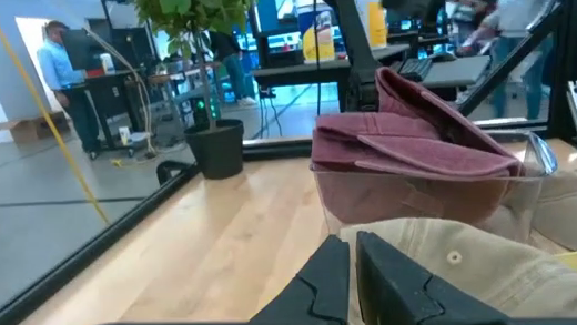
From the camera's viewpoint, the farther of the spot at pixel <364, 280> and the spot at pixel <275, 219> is the spot at pixel <275, 219>.
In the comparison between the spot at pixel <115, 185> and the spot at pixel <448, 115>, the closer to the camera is the spot at pixel <448, 115>.
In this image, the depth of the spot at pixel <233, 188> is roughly 27 inches.
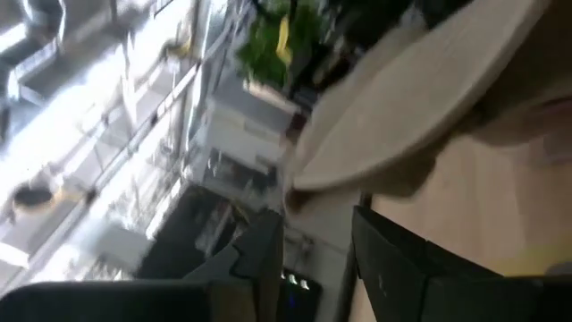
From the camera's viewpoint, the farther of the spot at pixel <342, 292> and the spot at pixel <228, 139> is the spot at pixel <228, 139>.
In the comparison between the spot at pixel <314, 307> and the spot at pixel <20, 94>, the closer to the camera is the spot at pixel <20, 94>.
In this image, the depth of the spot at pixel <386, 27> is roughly 8 inches.
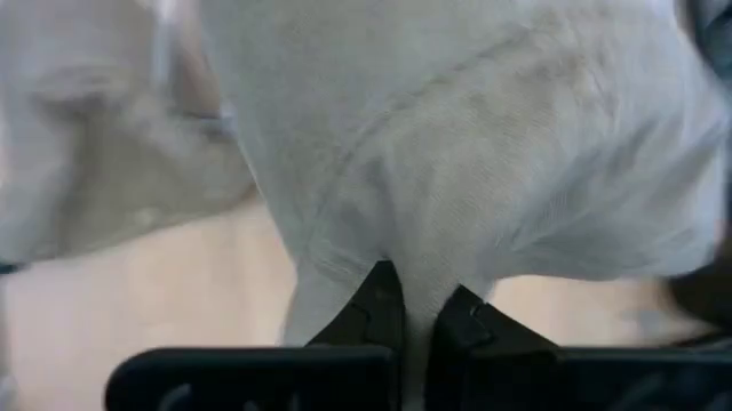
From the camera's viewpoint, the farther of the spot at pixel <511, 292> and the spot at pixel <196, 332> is the spot at pixel <511, 292>.
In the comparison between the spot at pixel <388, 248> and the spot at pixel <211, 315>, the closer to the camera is the spot at pixel <388, 248>.
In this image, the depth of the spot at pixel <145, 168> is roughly 11 inches.
